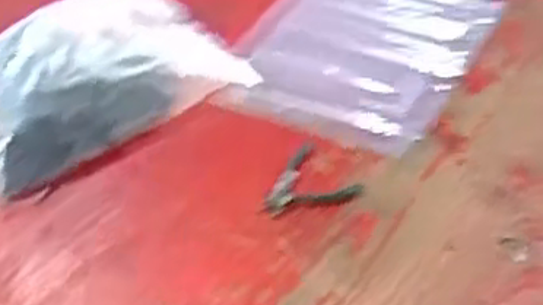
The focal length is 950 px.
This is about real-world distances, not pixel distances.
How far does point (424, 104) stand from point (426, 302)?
0.318m

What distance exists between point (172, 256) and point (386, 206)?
0.807ft

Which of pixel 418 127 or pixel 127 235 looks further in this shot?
pixel 418 127

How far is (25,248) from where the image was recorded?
3.391 ft

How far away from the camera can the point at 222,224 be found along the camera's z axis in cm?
106.4

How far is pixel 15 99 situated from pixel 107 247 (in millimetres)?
234

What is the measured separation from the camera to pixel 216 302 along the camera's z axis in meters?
0.985

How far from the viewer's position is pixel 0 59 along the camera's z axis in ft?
3.864

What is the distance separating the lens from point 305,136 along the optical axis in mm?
1161

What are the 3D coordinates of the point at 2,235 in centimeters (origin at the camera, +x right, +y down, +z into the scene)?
(-30.4, 9.4, 105.3)

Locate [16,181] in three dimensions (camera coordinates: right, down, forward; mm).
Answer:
(-299, 35, 1094)

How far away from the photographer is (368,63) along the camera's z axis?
1.262 metres

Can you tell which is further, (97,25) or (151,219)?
(97,25)

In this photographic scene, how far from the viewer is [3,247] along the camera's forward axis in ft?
3.414

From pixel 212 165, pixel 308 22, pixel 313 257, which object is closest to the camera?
pixel 313 257

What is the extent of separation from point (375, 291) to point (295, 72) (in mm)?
368

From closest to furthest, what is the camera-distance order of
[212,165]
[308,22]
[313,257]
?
[313,257] → [212,165] → [308,22]

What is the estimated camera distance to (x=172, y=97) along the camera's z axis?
46.70 inches

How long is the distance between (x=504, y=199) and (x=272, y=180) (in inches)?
10.39

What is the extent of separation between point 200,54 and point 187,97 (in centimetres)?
7.1

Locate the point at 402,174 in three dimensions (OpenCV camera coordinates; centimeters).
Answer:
(15.1, 2.5, 111.0)

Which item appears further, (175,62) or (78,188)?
(175,62)

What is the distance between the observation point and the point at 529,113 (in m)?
1.216
